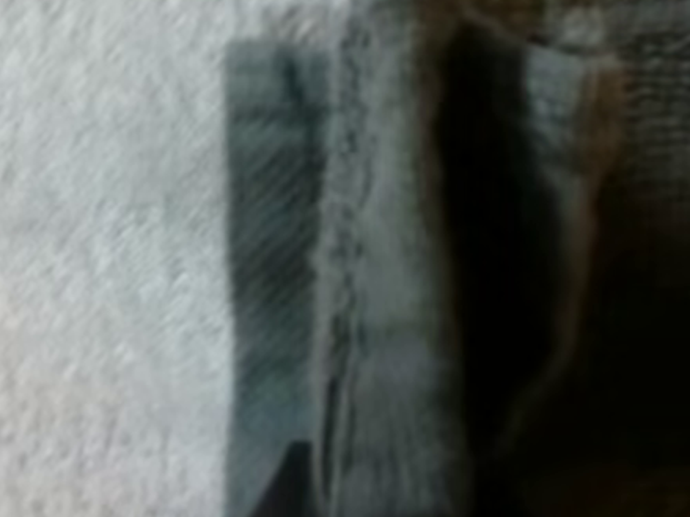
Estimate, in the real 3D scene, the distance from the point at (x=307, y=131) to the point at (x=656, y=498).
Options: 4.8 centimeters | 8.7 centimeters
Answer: 8.7 centimeters
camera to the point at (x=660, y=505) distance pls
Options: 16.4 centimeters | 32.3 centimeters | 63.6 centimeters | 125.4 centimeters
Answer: 16.4 centimeters
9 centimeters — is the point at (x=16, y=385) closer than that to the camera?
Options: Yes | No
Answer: No
